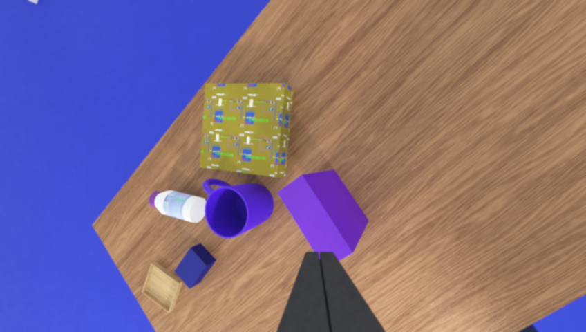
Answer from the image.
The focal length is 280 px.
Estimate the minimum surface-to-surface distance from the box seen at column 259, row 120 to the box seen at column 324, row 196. 51 mm
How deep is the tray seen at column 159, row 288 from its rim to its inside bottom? 8 mm
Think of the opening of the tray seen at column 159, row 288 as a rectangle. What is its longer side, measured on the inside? 71 mm
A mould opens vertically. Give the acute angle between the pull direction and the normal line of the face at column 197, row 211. 90 degrees
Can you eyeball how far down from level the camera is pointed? 69 degrees
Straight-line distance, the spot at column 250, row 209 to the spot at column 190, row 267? 195 mm
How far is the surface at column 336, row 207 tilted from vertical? 0 degrees
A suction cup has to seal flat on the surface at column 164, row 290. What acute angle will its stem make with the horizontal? 90 degrees
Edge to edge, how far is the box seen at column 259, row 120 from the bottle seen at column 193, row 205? 54 mm
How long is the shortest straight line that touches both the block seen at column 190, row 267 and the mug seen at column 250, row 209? 96 mm
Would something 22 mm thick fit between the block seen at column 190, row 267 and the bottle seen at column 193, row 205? yes
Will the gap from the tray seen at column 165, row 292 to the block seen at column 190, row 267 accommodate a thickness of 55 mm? no
